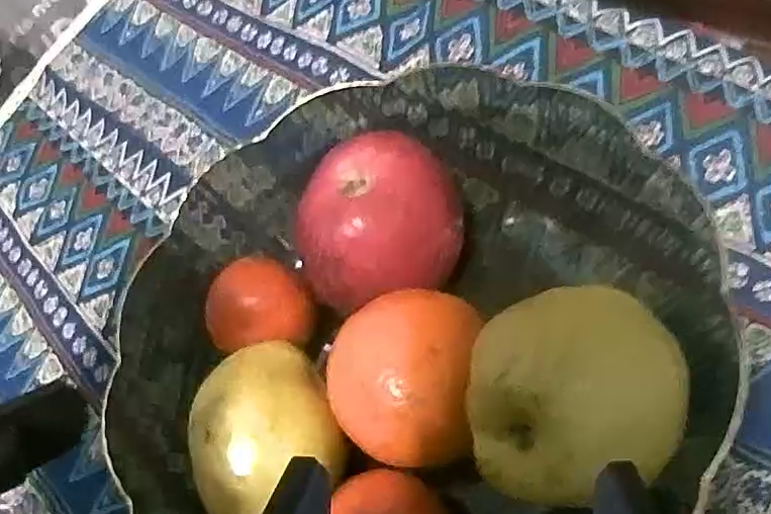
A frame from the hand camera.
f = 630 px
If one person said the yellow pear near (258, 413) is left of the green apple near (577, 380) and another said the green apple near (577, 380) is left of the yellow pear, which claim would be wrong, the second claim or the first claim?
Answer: The second claim
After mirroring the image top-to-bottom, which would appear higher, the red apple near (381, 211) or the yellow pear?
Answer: The yellow pear
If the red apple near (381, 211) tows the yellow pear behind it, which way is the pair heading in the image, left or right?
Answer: Right
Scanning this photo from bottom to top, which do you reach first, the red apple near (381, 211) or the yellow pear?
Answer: The yellow pear
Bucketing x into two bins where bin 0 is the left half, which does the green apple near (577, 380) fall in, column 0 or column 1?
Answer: Column 1
